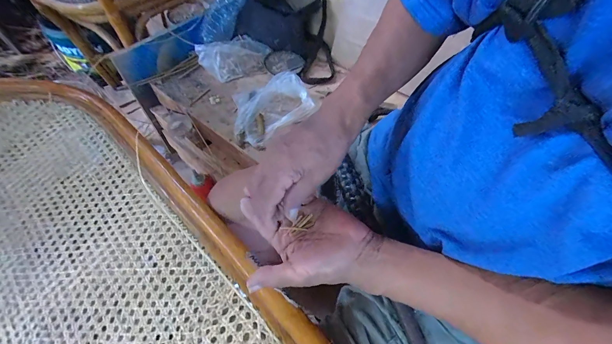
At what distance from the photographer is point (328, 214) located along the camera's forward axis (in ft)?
1.02

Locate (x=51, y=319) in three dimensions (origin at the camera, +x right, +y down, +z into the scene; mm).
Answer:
(-337, 196, 375)

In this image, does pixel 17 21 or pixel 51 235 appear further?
pixel 17 21

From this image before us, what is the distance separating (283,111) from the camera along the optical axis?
0.65 m

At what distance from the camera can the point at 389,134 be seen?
36.8 centimetres

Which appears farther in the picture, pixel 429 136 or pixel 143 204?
pixel 143 204

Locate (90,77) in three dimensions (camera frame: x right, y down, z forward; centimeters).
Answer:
(-98.7, -43.1, 129.3)

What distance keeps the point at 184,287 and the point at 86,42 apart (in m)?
1.26

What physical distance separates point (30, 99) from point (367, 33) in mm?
734

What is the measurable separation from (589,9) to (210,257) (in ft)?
1.30

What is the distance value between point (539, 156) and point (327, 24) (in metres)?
0.70

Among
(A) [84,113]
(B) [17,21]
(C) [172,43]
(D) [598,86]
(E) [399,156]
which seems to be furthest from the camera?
(B) [17,21]

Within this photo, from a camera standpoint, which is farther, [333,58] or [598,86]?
[333,58]

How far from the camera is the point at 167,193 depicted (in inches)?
16.57

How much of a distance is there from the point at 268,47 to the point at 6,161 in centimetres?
58.3

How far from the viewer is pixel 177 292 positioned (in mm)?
348

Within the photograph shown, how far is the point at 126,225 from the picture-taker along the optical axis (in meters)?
0.41

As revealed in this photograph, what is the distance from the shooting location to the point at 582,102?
17.8 cm

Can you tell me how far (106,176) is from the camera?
1.500 ft

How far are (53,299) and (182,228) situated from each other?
0.659ft

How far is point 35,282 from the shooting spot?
402mm

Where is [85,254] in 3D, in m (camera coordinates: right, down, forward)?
(-0.313, 0.118, 0.403)

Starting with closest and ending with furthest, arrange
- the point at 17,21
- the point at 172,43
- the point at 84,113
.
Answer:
the point at 84,113, the point at 172,43, the point at 17,21
